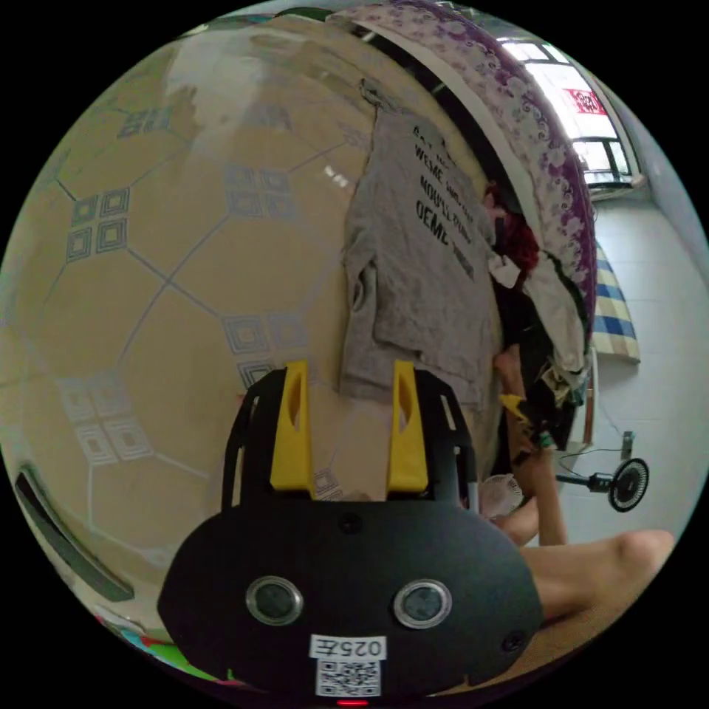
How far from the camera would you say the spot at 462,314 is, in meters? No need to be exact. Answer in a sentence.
The camera sees the spot at 462,314 at a depth of 0.38 m.

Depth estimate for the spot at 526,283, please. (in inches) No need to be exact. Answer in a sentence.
The spot at 526,283 lies at roughly 26 in from the camera.

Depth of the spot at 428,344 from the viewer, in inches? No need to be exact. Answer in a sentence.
Seen from the camera, the spot at 428,344 lies at a depth of 11 in.

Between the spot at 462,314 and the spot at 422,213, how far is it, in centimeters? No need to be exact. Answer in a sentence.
The spot at 462,314 lies at a distance from the spot at 422,213 of about 20 cm.

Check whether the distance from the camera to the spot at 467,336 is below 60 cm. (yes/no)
Yes

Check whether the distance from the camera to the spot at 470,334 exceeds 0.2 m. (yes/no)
Yes

